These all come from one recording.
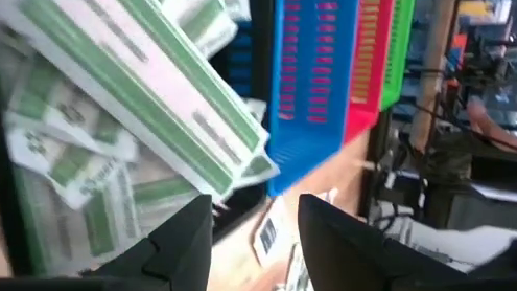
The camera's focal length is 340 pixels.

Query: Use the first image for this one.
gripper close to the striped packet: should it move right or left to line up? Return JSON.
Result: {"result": "left"}
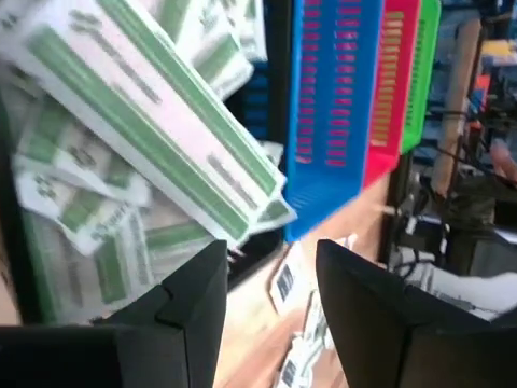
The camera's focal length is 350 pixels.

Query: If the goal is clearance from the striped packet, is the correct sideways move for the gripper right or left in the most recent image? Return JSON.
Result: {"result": "right"}
